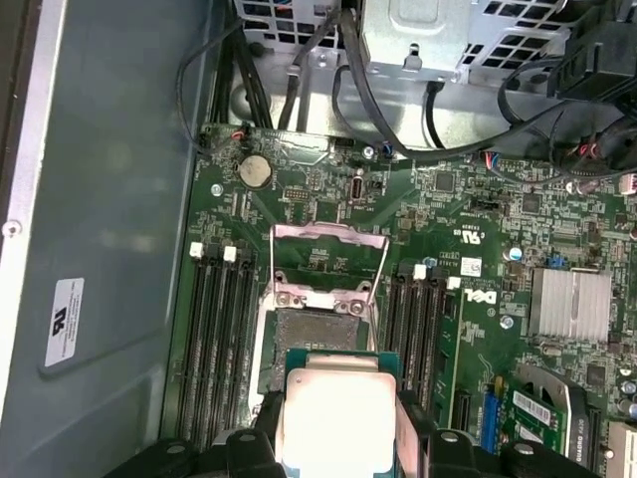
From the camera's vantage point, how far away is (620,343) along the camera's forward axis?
0.251m

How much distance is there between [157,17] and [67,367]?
0.161m

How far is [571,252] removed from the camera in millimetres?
255

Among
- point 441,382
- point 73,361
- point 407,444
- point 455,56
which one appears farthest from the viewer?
point 441,382

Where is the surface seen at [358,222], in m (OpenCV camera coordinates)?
(0.027, -0.013, 0.256)

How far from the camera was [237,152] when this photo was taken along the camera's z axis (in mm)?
257

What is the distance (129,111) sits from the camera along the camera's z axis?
17.1 cm

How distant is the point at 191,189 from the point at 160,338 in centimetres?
9.4

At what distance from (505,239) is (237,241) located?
17.3 centimetres

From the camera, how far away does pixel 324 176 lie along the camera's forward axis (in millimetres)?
257

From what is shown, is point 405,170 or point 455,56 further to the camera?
point 405,170

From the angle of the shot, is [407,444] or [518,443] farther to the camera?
[407,444]

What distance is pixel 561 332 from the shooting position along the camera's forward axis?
242 millimetres

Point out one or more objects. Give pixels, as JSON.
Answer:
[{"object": "socket", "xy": [318, 345]}]

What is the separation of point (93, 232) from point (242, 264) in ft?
0.326

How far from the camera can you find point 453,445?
0.337 feet

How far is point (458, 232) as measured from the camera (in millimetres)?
255

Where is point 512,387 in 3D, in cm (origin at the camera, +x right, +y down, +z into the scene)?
(11.2, 8.3, 22.5)
